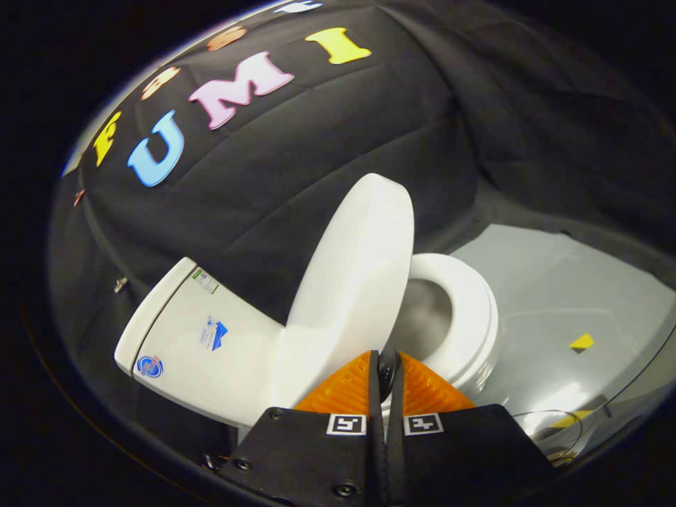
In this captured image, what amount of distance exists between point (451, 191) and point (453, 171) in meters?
0.09

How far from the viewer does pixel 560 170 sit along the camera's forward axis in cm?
41.8

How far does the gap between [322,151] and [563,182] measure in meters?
0.80

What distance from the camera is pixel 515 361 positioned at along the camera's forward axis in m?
0.32

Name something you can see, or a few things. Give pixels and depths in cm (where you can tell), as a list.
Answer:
- white seat ring (472,317)
- glossy white oval toilet lid (352,282)
- white ceramic tank (197,338): 32.4 cm

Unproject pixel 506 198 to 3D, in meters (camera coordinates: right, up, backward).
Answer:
(0.660, 0.267, -0.723)

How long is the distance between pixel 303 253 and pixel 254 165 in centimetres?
40.1

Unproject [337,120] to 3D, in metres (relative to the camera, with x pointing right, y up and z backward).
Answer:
(-0.027, 0.498, -0.644)

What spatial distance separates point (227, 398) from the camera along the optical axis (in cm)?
26.5

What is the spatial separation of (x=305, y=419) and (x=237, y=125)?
86.2cm

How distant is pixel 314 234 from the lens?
0.83 meters

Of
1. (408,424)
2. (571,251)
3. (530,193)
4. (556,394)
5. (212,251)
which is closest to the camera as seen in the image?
(408,424)

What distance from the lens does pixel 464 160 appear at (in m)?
0.74

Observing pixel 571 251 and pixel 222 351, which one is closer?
pixel 222 351

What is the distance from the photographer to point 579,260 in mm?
355

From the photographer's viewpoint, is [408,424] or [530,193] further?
[530,193]

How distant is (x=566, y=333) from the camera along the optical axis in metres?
0.27

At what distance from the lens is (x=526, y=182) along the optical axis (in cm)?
58.7
